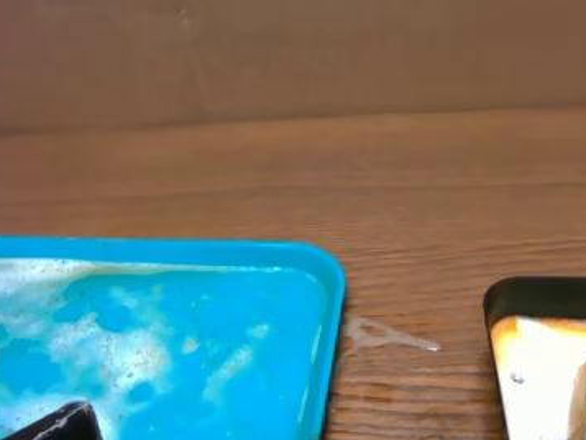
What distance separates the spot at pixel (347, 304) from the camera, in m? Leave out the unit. 0.358
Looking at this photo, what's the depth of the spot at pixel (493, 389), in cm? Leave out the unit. 28.4
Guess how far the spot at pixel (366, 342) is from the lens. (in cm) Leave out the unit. 32.7
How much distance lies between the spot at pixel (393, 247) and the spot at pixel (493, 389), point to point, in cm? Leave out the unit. 14.6
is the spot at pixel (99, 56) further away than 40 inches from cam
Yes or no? No.
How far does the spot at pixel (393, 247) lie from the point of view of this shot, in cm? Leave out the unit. 40.5
